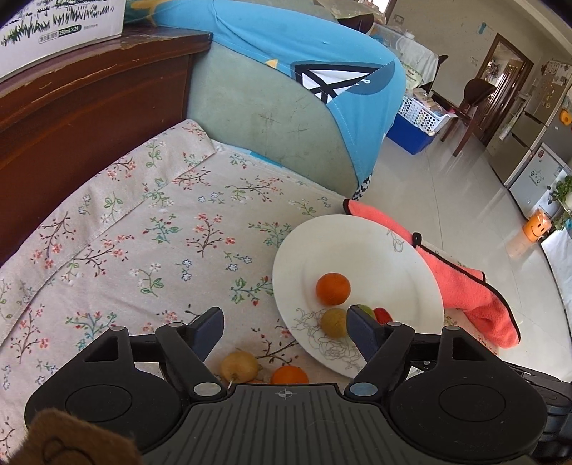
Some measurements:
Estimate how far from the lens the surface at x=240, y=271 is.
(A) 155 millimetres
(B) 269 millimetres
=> B
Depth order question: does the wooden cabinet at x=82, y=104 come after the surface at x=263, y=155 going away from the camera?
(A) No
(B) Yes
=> A
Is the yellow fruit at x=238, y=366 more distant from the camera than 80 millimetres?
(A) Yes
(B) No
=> A
